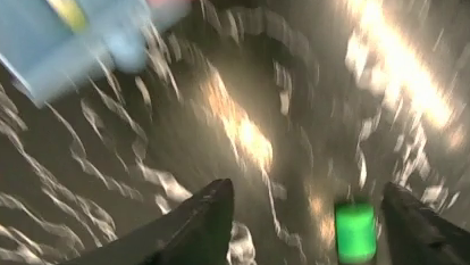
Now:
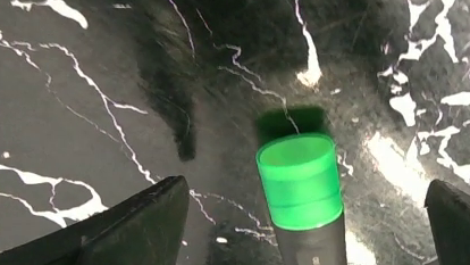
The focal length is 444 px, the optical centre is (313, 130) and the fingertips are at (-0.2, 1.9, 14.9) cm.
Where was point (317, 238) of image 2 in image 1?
out of view
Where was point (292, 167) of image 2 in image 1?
[353, 220]
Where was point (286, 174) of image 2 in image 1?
[350, 223]
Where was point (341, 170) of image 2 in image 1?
[374, 231]
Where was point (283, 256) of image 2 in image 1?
out of view
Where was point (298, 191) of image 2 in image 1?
[353, 237]
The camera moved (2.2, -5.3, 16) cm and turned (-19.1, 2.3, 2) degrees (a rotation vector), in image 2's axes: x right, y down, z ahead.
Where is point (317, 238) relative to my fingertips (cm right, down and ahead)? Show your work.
Same point in image 1: out of view, so can't triangulate
Depth ≈ 16.5 cm
Right of the camera = (x - centre x) * depth / focal length = (317 - 313) * 16.5 / 444 = 0.1 cm
Down from the camera = (y - centre y) * depth / focal length = (238 - 130) * 16.5 / 444 = 4.0 cm
Offset = (right, down, depth) - fingertips = (0.1, 4.0, 16.5) - (-0.2, 1.9, 14.9) = (0.3, 2.1, 1.6) cm
Between the fingers? no
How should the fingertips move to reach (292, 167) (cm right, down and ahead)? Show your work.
Same point in image 1: (353, 220)
Lens distortion: small
Corrected for the turn = (353, 220) rotated by (19.1, -2.3, -2) degrees = (335, 69)
Parallax in y = 69 - 167 = -98 px
Pixels from centre = 69 - 130 = -61 px
Depth = (focal length * move down - pixels from centre * move ahead) / parallax = (444 * (-5.3) - (-61) * 16) / (-98) = (-2353.2 - (-976)) / (-98) = -1377.2 / (-98) = 14.1 cm
Right of the camera = (x - centre x) * depth / focal length = (292 - 313) * 14.1 / 444 = -0.7 cm
Down from the camera = (y - centre y) * depth / focal length = (167 - 130) * 14.1 / 444 = 1.2 cm
Offset = (right, down, depth) - fingertips = (-0.7, 1.2, 14.1) - (-0.2, 1.9, 14.9) = (-0.5, -0.7, -0.8) cm
Between the fingers? maybe
